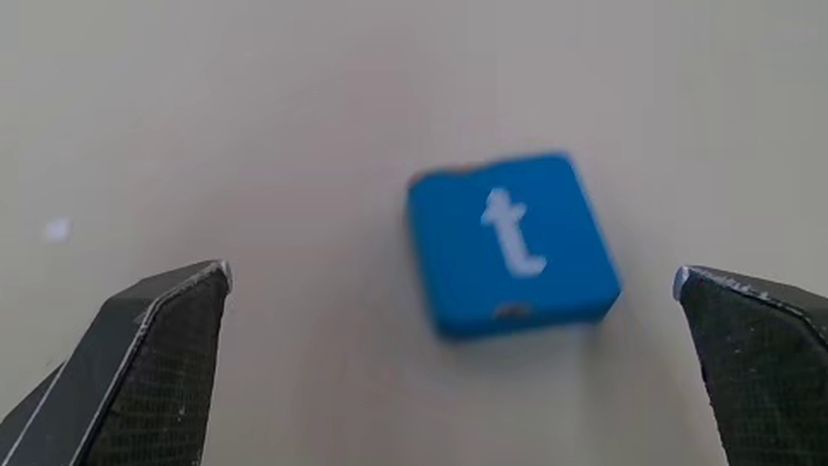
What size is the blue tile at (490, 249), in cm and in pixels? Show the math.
Physical size ~ 2.9 cm
Edge pixels: (419, 261), (600, 233)
Size in the image = sqrt((600 - 419)**2 + (261 - 233)**2) = 183 px
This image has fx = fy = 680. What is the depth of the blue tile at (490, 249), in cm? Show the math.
Distance from the camera = focal length * physical size / size in the image = 680 * 2.9 / 183 = 10.8 cm
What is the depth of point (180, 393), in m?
0.077
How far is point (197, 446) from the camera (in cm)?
8.1
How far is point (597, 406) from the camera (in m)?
0.098
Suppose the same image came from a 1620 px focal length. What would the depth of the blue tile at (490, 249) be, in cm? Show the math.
Distance from the camera = focal length * physical size / size in the image = 1620 * 2.9 / 183 = 25.7 cm
